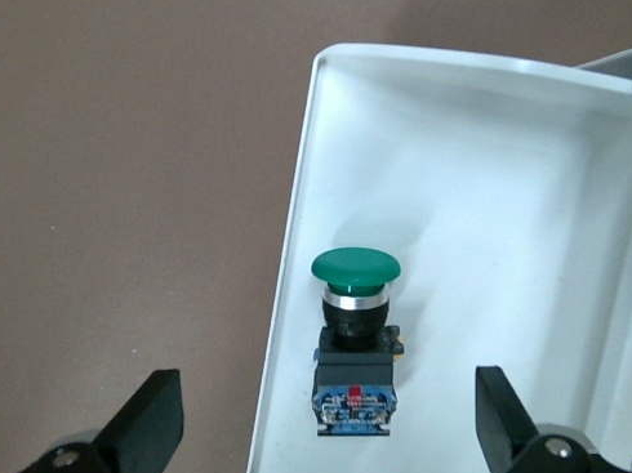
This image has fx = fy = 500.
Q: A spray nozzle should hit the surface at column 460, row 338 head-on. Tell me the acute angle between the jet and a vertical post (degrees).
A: 3 deg
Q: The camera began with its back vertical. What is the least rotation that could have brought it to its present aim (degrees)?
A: 76 deg
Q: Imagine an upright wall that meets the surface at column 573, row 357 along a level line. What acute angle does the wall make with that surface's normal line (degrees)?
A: 36 deg
